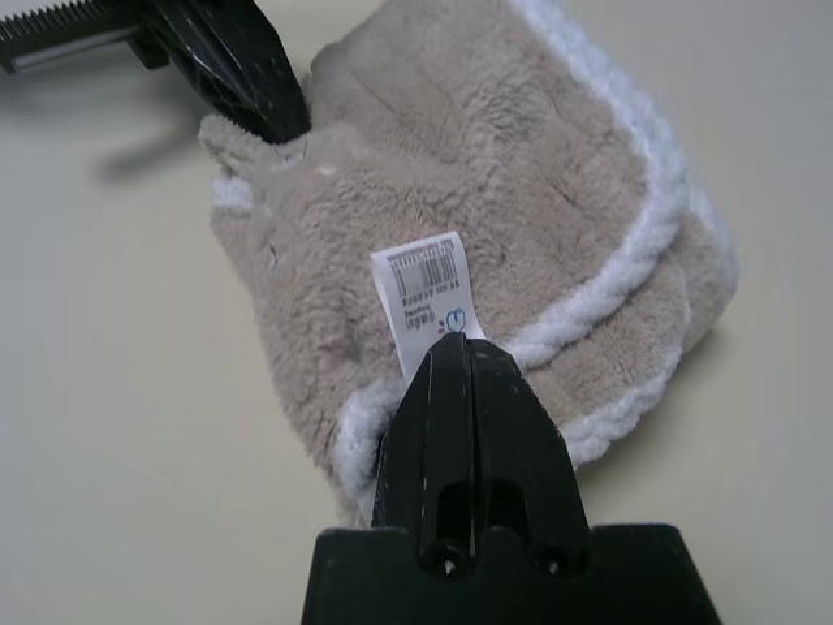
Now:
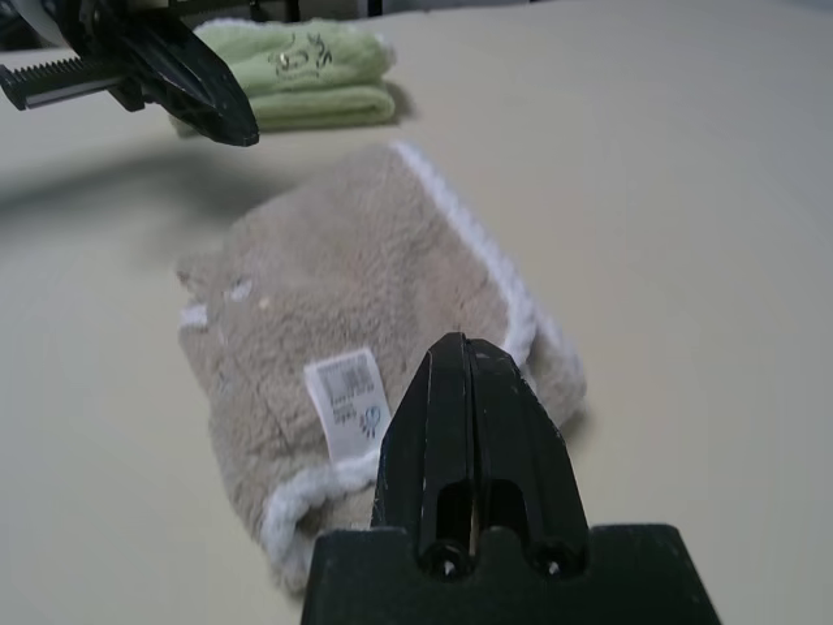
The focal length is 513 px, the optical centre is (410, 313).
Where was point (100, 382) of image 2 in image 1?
[116, 279]
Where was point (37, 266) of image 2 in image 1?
[36, 138]
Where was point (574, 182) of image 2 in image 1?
[678, 70]
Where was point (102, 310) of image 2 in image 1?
[115, 194]
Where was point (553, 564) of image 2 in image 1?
on the gripper
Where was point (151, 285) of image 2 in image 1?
[174, 167]
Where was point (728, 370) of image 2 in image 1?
out of view
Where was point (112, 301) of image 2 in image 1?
[128, 183]
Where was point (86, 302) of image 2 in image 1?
[96, 184]
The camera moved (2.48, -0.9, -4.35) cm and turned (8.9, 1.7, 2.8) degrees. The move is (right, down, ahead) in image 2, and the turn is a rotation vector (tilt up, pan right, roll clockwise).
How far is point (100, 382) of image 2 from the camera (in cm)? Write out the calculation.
Match in image 1: (116, 279)
Lens distortion: small
Corrected for the turn = (116, 279) rotated by (-8.9, -1.7, -2.8) degrees = (95, 374)
Shift in y = 374 − 382 = -8 px, too small to triangulate
Depth ≈ 21.4 cm
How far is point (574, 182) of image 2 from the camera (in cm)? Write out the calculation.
Match in image 1: (678, 70)
Lens distortion: small
Corrected for the turn = (678, 70) rotated by (-8.9, -1.7, -2.8) degrees = (635, 153)
Shift in x = 635 − 574 = 61 px
Pixels from centre = 635 − 410 = 225 px
Depth = (focal length × move right − pixels from centre × move ahead) / shift = (513 × 2.48 − 225 × (-4.35)) / 61 = (1272.24 − (-978.75)) / 61 = 2250.99 / 61 = 36.9 cm
